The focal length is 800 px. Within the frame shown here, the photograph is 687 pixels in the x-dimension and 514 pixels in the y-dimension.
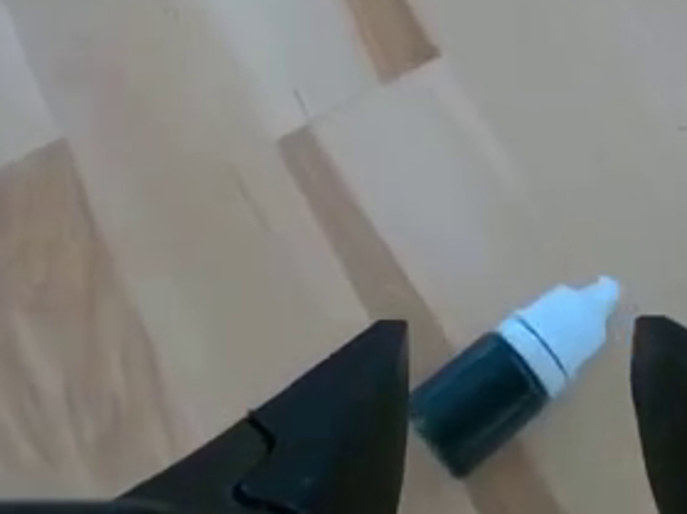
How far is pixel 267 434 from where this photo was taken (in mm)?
74

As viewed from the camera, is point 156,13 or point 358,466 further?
point 156,13

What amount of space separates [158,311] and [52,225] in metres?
0.03

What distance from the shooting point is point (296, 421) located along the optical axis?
76 millimetres

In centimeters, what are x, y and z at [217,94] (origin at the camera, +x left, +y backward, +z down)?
(2.9, -19.3, -3.9)

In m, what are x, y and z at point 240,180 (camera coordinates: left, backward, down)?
(0.023, -0.186, -0.018)

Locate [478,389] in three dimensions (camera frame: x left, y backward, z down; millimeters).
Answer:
(-26, -149, 25)

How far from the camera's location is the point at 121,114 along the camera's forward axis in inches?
7.69

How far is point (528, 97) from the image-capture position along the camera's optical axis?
0.18m

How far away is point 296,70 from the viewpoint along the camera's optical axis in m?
0.19

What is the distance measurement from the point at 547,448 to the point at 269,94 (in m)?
0.10

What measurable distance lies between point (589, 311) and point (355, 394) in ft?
0.29

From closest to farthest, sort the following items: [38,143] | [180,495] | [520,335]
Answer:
1. [180,495]
2. [520,335]
3. [38,143]

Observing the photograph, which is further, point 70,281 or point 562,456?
point 70,281

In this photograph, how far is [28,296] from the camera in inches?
7.33

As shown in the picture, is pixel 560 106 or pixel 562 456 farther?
pixel 560 106

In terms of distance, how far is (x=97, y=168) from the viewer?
19.3 centimetres

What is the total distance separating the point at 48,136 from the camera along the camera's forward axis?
0.20 metres

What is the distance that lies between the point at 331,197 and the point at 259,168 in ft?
0.06

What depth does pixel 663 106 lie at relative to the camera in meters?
0.17

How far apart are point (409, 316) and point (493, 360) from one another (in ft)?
0.09

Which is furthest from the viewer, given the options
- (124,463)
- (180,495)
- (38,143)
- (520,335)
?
(38,143)

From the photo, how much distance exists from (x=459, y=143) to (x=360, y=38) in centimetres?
3.7
